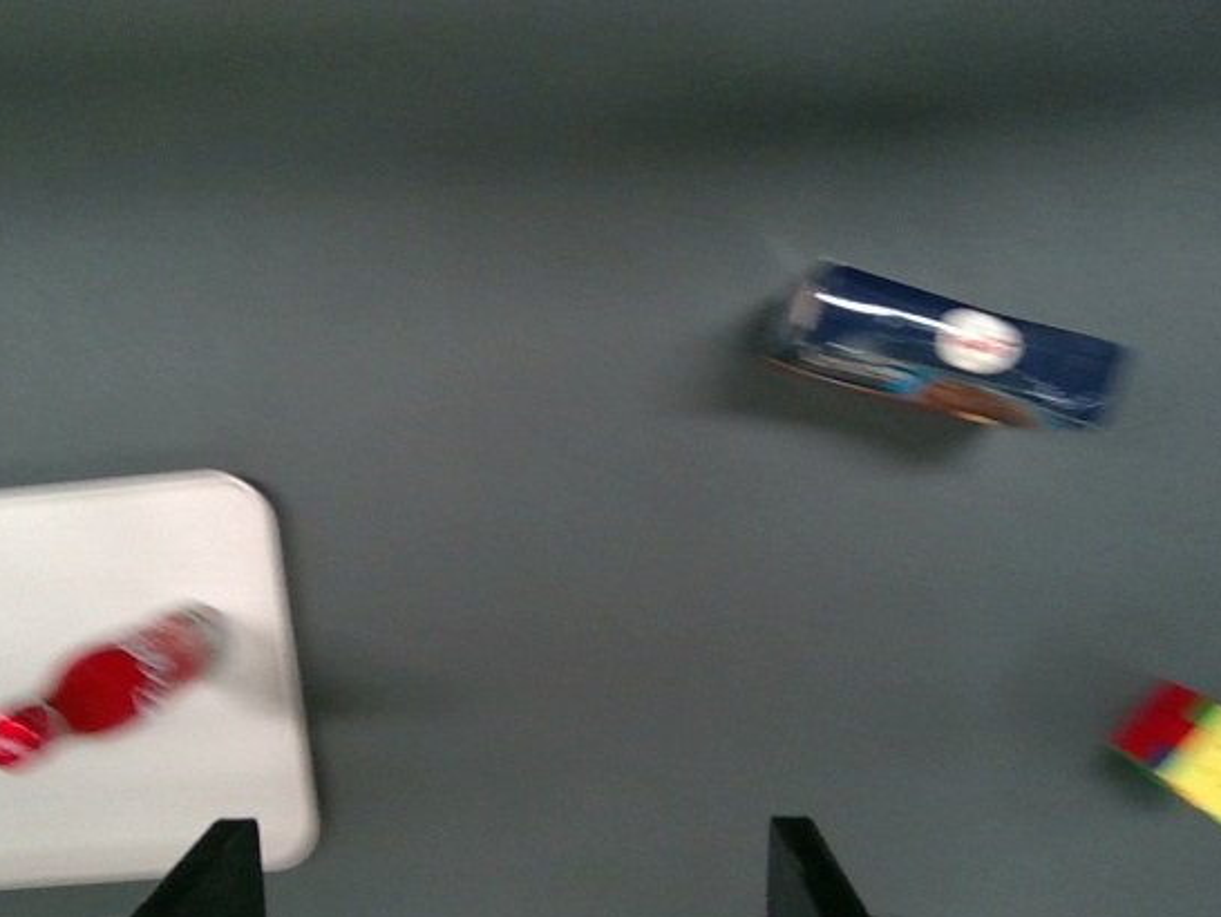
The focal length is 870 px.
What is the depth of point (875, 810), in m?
0.577
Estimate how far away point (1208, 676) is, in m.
0.562
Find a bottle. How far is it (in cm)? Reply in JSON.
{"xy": [119, 681], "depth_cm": 44.3}
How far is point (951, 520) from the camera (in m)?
0.554
